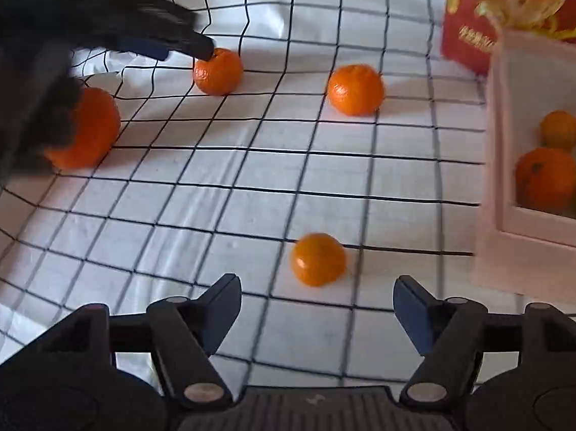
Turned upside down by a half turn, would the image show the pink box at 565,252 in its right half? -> no
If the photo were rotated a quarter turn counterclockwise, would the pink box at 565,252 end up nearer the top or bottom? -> top
